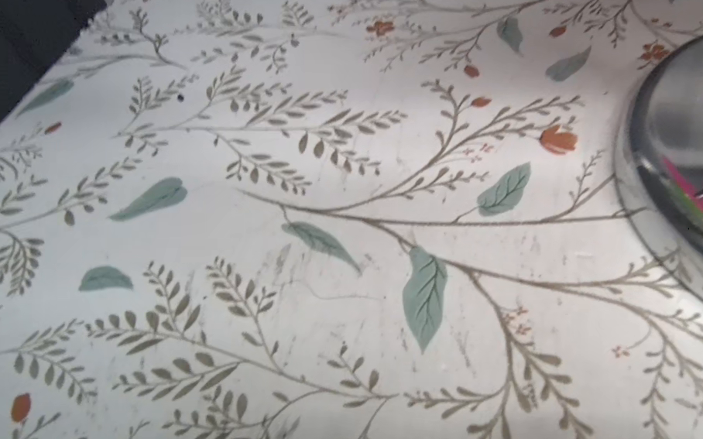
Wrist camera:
Ranking the spot at (164, 54) and the spot at (254, 246) by distance from the camera, which comes out farther?
[1] the spot at (254, 246) [2] the spot at (164, 54)
-> [2] the spot at (164, 54)
Ranking the spot at (289, 143) and the spot at (598, 209) by distance from the camera, which comes out farther?
[1] the spot at (289, 143) [2] the spot at (598, 209)
-> [1] the spot at (289, 143)
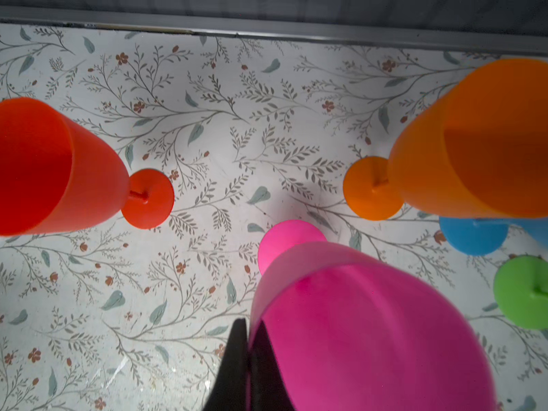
Ranking the spot at (428, 57) and the spot at (104, 381) by distance from the camera, which comes out farther?
[1] the spot at (428, 57) [2] the spot at (104, 381)
-> [1] the spot at (428, 57)
